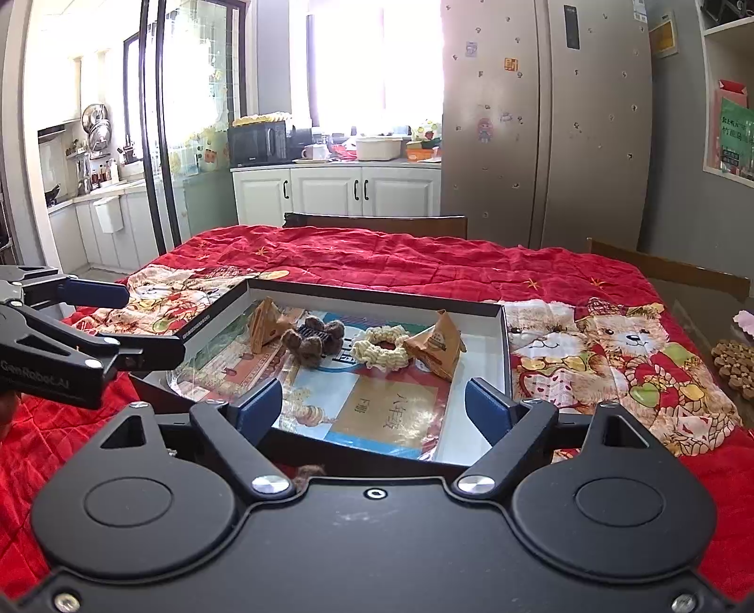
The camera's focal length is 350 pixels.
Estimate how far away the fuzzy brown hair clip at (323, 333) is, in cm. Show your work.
True size ~ 5.6 cm
Endpoints: (293, 354), (341, 322)
Size in pixels = sqrt((341 - 293)**2 + (354 - 322)**2) = 58 px
Distance from the camera = focal length * true size / size in pixels = 350 * 5.6 / 58 = 33.8 cm
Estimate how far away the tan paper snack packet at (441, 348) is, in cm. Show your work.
True size ~ 4.2 cm
Endpoints: (425, 363), (459, 333)
Size in pixels = sqrt((459 - 425)**2 + (363 - 333)**2) = 45 px
Distance from the camera = focal length * true size / size in pixels = 350 * 4.2 / 45 = 32.7 cm
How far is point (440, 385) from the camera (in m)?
0.301
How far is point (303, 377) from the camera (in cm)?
31.6
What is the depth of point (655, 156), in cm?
106.4
